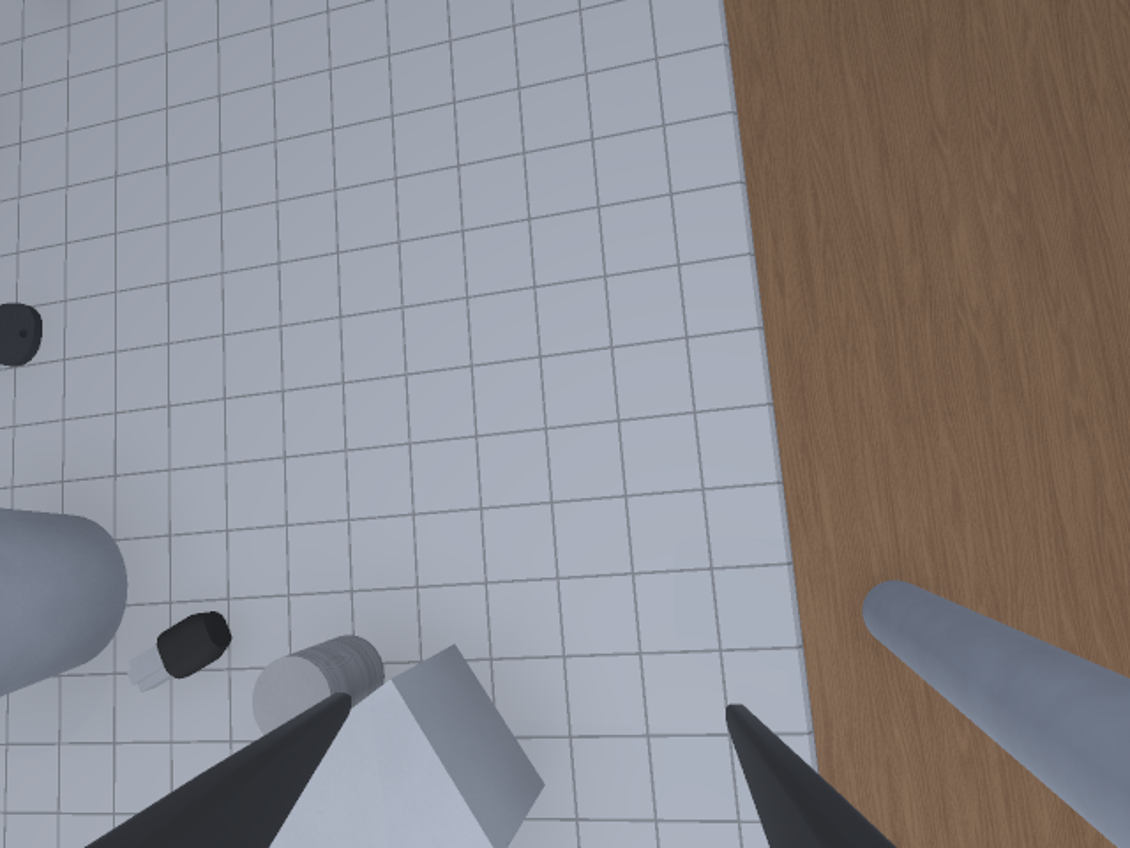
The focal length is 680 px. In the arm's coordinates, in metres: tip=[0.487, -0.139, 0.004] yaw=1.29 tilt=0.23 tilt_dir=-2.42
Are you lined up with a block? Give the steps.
Block: at (419, 769)
Where the gripper would land: (580, 657)
Error right in the picture ~ -0.033 m
Error up in the picture ~ -0.021 m
Picture right, in the arm's axes = (cos(yaw), sin(yaw)) = (cos(1.29), sin(1.29)) = (0.277, 0.961)
Picture up, in the arm's axes = (-sin(yaw), cos(yaw)) = (-0.961, 0.277)
Move = error right * picture right + error up * picture up = -0.033 * (0.277, 0.961) + (-0.021) * (-0.961, 0.277) = (0.011, -0.038) m
Goal = tip + move = (0.487, -0.139) + (0.011, -0.038) = (0.498, -0.177) m
Distance to move = sqrt(0.011**2 + (-0.038)**2) = 0.040 m
Lined up (within 0.02 m)? 0.040 >= 0.02, so no
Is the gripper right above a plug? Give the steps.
Plug: at (180, 651)
Where the gripper would land: (580, 657)
Error right in the picture ~ -0.133 m
Error up in the picture ~ -0.005 m
Picture right, in the arm's axes = (cos(yaw), sin(yaw)) = (cos(1.29), sin(1.29)) = (0.277, 0.961)
Picture up, in the arm's axes = (-sin(yaw), cos(yaw)) = (-0.961, 0.277)
Move = error right * picture right + error up * picture up = -0.133 * (0.277, 0.961) + (-0.005) * (-0.961, 0.277) = (-0.032, -0.129) m
Goal = tip + move = (0.487, -0.139) + (-0.032, -0.129) = (0.455, -0.268) m
Distance to move = sqrt((-0.032)**2 + (-0.129)**2) = 0.133 m
Lined up (within 0.02 m)? 0.133 >= 0.02, so no
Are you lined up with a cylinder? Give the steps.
Cylinder: at (315, 679)
Where the gripper would land: (580, 657)
Error right in the picture ~ -0.071 m
Error up in the picture ~ -0.005 m
Picture right, in the arm's axes = (cos(yaw), sin(yaw)) = (cos(1.29), sin(1.29)) = (0.277, 0.961)
Picture up, in the arm's axes = (-sin(yaw), cos(yaw)) = (-0.961, 0.277)
Move = error right * picture right + error up * picture up = -0.071 * (0.277, 0.961) + (-0.005) * (-0.961, 0.277) = (-0.015, -0.070) m
Goal = tip + move = (0.487, -0.139) + (-0.015, -0.070) = (0.472, -0.209) m
Distance to move = sqrt((-0.015)**2 + (-0.070)**2) = 0.072 m
Lined up (within 0.02 m)? 0.072 >= 0.02, so no
